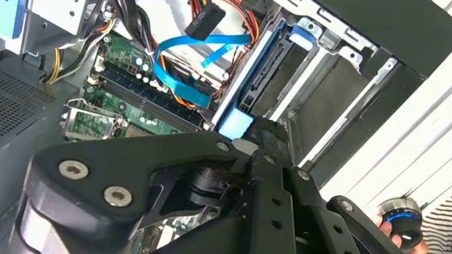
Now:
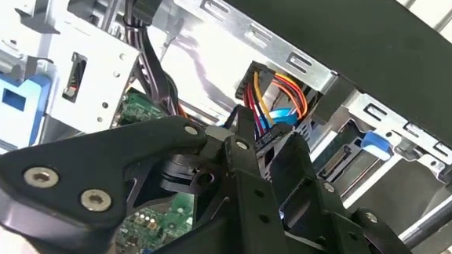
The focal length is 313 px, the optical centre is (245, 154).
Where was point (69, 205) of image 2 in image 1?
on the gripper
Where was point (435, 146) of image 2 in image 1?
[346, 31]
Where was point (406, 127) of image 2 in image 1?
[319, 12]
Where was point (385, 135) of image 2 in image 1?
[308, 27]
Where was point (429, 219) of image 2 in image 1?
[353, 108]
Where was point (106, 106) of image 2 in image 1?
[76, 0]
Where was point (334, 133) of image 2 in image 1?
[270, 33]
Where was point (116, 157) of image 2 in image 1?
on the gripper
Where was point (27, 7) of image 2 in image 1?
out of view
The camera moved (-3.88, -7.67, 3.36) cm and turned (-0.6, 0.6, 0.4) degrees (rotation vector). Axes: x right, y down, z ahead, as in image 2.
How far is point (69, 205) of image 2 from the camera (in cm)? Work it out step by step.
Same point in image 1: it moves with the camera, so can't triangulate
Estimated depth ≈ 6.3 cm
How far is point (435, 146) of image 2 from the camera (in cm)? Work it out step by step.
Same point in image 1: (346, 31)
Lens distortion: small
Without the rotation = (346, 31) rotated by (0.6, -0.6, -0.4) degrees = (342, 27)
Parallax in y = 27 - 146 = -119 px
Pixels from centre = 27 - 154 = -127 px
Depth = (focal length × move down - pixels from centre × move ahead) / parallax = (313 × (-7.67) - (-127) × 3.36) / (-119) = (-2400.71 - (-426.72)) / (-119) = -1973.99 / (-119) = 16.6 cm
